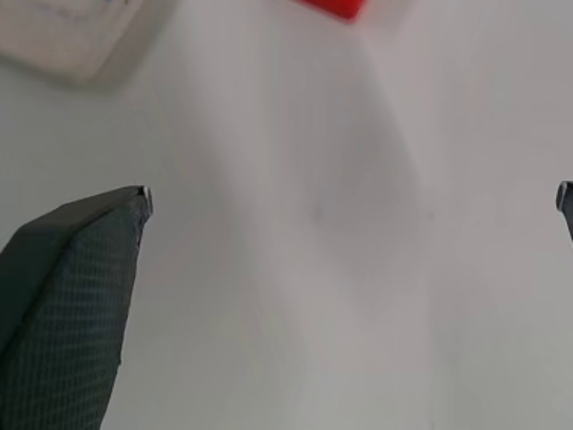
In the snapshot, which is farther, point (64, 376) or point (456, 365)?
point (456, 365)

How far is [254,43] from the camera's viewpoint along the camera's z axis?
172mm

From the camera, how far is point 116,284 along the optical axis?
0.301 feet

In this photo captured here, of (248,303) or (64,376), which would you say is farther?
(248,303)

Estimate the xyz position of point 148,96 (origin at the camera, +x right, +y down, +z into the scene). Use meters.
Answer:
(-0.038, -0.033, 0.167)

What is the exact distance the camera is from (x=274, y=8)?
0.17 m

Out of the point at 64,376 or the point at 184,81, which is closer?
the point at 64,376

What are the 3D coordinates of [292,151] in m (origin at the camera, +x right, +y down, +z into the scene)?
(0.002, -0.018, 0.163)

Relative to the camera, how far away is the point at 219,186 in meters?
0.16

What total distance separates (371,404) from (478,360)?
1.08 inches

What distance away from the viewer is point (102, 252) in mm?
85

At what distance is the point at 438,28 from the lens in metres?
0.17

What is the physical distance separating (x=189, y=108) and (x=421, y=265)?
7.6 centimetres

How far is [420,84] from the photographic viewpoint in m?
0.17

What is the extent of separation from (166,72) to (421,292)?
9.2 cm

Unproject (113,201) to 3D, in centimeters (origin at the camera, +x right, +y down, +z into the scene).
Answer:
(-2.6, -0.2, 9.3)

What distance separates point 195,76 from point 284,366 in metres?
0.08

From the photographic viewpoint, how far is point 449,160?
0.16m

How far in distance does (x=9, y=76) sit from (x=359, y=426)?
0.425ft

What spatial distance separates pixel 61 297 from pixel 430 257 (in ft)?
0.34

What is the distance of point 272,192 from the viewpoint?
0.16m
